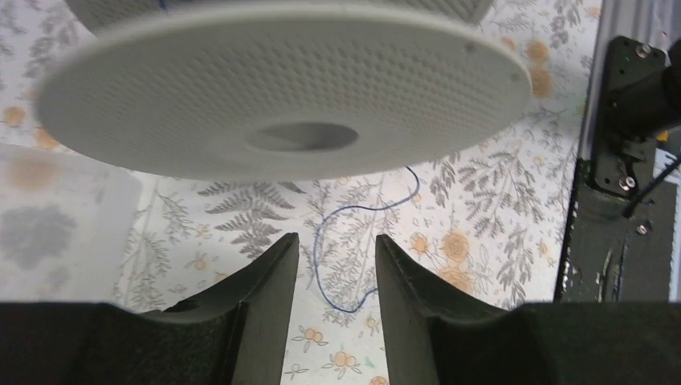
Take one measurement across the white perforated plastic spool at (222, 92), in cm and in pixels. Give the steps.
Real span ~ 15.6 cm
Opposite edges: (39, 96), (530, 86)
Span in the image = sqrt((530 - 39)**2 + (96 - 86)**2) = 491 px
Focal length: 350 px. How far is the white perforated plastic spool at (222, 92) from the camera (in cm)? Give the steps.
Depth = focal length * real span / span in the image = 350 * 15.6 / 491 = 11.1 cm
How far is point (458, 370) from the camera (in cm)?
5.4
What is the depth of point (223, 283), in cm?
8.9
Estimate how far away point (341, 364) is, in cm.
31.8
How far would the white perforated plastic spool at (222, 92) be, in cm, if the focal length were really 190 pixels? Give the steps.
Depth = focal length * real span / span in the image = 190 * 15.6 / 491 = 6.0 cm
